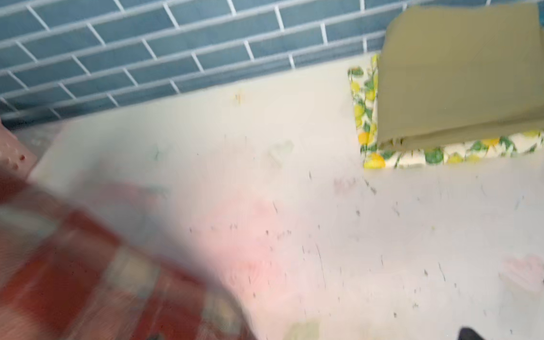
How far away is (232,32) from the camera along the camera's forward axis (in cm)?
51.4

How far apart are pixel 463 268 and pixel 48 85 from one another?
2.271 ft

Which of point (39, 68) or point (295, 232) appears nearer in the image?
point (295, 232)

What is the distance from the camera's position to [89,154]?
0.557m

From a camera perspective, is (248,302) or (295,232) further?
(295,232)

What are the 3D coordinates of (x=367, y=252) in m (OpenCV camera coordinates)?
(0.103, 0.082, 0.339)

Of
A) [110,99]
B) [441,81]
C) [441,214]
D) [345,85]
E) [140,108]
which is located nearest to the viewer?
[441,214]

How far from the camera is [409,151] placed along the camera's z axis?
363mm

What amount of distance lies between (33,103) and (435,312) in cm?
73.0

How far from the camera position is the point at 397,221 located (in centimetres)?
34.5

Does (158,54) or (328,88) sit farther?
(158,54)

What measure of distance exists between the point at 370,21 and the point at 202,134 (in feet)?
1.008

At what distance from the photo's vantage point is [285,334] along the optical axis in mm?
322

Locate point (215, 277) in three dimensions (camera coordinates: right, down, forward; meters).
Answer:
(-0.060, 0.113, 0.376)

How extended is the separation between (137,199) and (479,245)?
0.426 m

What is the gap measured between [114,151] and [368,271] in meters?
0.426

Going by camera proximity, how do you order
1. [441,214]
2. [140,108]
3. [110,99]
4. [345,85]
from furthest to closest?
[110,99] > [140,108] > [345,85] > [441,214]

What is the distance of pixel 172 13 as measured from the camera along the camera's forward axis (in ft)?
1.618

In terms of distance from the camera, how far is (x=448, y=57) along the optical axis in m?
0.379

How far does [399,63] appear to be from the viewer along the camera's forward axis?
40.5 centimetres

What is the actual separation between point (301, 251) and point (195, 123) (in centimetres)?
27.0

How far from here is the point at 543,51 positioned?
1.148 feet

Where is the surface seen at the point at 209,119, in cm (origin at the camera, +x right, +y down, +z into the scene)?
(-9.4, -7.3, 51.9)
